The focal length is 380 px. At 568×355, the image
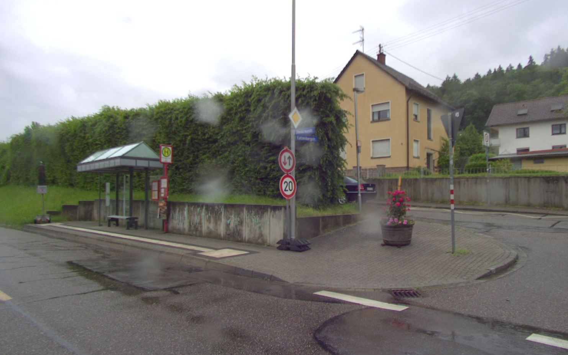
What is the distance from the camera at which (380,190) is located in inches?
786

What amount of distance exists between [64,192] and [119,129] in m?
7.25

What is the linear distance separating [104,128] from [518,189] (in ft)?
66.0

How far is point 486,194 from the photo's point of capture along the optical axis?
16.3 metres

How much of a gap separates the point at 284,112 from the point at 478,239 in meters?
6.61

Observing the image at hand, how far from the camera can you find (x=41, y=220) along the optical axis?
60.8 feet

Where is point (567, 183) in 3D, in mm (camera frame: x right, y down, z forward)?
(11024, 210, 14270)

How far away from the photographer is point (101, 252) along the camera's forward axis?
10.9m

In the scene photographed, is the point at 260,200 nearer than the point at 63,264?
No

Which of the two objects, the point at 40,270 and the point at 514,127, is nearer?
the point at 40,270

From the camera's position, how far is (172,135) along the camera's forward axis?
1760cm

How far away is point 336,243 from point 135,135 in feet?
45.4

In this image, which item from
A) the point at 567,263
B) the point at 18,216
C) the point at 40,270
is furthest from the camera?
the point at 18,216

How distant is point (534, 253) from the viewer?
7.53 m

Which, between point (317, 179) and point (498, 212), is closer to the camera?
point (317, 179)

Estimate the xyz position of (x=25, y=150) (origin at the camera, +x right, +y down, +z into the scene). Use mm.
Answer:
(-20143, -2080, 31225)

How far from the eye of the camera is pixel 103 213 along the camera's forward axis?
18.9 meters

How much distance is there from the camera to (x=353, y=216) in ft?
38.6

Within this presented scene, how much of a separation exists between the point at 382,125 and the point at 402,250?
2140 cm

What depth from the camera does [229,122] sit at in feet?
47.1

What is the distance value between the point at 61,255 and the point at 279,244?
5467 millimetres

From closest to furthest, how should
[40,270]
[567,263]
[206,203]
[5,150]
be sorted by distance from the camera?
[567,263] → [40,270] → [206,203] → [5,150]

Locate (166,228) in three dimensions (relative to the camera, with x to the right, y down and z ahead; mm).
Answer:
(-4087, 1740, 13622)
